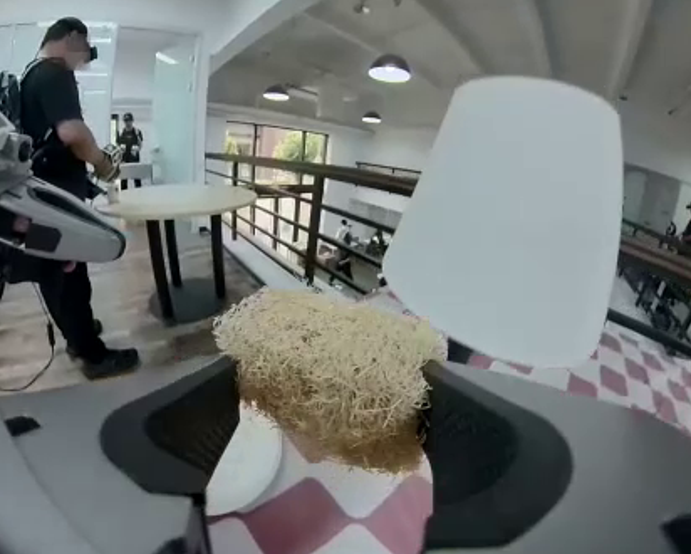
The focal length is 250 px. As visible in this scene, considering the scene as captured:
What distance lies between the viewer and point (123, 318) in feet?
4.50

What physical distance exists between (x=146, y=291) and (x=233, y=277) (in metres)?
0.72

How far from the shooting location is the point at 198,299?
172.3 cm

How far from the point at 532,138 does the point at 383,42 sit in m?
5.67

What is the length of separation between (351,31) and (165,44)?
3.21 metres

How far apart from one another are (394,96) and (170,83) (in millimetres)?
6130

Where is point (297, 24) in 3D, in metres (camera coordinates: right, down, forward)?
(-0.778, -4.323, 3.071)

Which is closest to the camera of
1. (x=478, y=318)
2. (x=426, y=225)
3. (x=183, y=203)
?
(x=478, y=318)

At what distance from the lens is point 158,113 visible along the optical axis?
8.169ft

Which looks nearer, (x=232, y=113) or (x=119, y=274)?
(x=119, y=274)

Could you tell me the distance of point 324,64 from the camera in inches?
185.47

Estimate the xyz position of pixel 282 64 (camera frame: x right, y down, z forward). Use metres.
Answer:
(-1.422, -4.881, 4.558)

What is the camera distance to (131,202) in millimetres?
1086

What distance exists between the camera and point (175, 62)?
80.35 inches

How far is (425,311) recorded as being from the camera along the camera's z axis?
17.8 cm

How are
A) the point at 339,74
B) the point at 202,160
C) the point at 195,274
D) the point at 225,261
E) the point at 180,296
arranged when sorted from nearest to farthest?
the point at 180,296, the point at 195,274, the point at 225,261, the point at 202,160, the point at 339,74

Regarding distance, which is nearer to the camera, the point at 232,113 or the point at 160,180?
the point at 160,180

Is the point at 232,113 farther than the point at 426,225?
Yes

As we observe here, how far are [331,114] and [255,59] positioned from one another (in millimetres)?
2150

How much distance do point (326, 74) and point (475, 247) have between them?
701.9 cm

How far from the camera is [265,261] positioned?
2.15 m

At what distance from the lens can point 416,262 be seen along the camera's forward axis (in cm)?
19.1

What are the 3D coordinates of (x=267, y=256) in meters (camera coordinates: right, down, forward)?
(-0.684, -0.177, 2.157)
